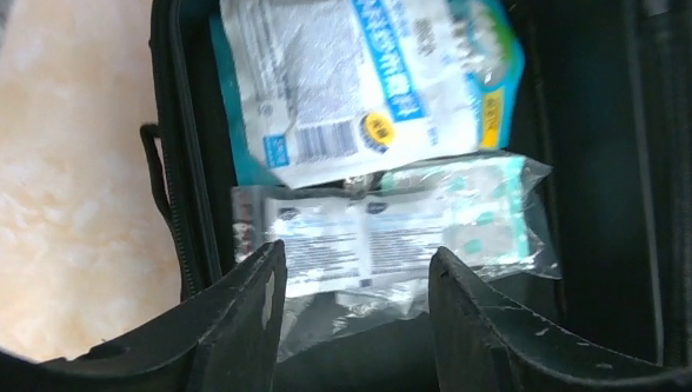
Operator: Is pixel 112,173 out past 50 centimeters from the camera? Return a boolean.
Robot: False
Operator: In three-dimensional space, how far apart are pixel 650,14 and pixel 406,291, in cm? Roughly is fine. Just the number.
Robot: 18
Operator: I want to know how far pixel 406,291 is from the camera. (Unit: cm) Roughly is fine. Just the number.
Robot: 28
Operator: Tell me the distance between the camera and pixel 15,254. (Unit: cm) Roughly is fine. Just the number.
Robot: 25
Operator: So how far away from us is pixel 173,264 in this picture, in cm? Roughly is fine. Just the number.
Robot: 27
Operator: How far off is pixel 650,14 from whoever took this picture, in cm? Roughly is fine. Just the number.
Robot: 24
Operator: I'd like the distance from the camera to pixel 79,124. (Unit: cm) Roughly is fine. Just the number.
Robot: 26
